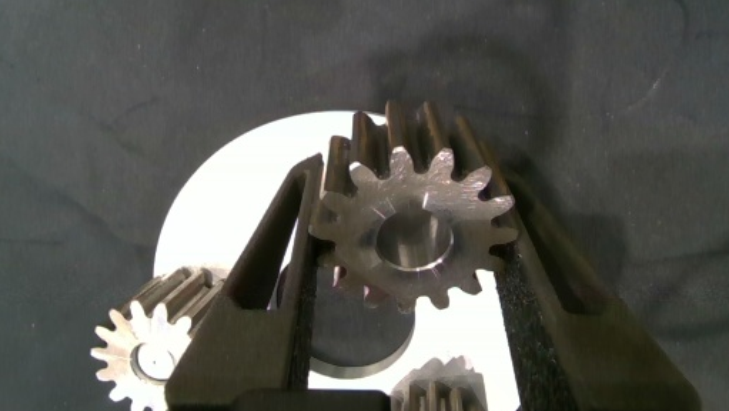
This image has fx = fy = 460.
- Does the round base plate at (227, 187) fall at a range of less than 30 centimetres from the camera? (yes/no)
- Yes.
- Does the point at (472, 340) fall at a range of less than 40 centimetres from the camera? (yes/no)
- Yes.
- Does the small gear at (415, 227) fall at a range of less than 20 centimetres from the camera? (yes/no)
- Yes.
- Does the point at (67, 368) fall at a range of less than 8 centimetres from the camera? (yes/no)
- No.
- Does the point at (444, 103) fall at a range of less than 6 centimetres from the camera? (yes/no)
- No.
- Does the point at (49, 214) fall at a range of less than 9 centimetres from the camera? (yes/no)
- No.
